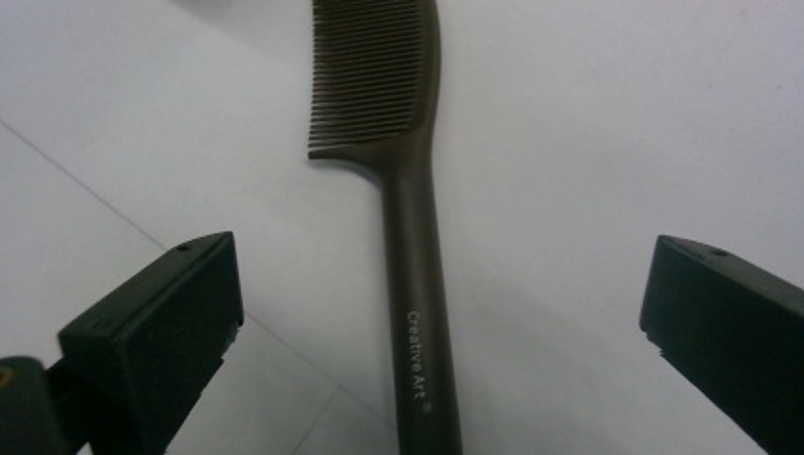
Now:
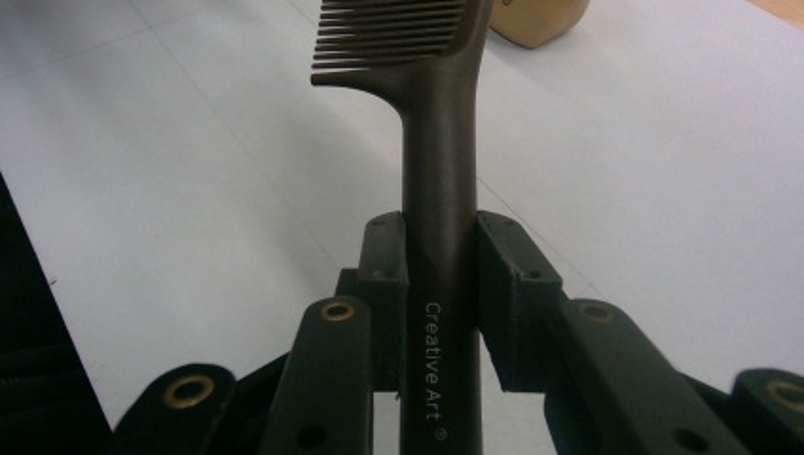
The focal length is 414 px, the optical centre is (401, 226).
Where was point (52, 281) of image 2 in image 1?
out of view
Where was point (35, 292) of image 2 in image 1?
out of view
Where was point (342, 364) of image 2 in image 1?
on the gripper
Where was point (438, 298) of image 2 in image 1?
moved
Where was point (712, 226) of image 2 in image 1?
[521, 228]
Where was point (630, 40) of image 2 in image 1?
out of view
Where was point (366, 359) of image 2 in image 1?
on the gripper
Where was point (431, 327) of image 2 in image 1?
moved
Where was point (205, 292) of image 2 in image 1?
out of view
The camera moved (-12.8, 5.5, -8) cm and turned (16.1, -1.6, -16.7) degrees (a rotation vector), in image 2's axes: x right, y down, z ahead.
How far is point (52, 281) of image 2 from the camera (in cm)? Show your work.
Same point in image 1: out of view, so can't triangulate
Estimated depth ≈ 18.9 cm
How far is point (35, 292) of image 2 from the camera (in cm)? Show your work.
Same point in image 1: out of view, so can't triangulate
Estimated depth ≈ 19.5 cm
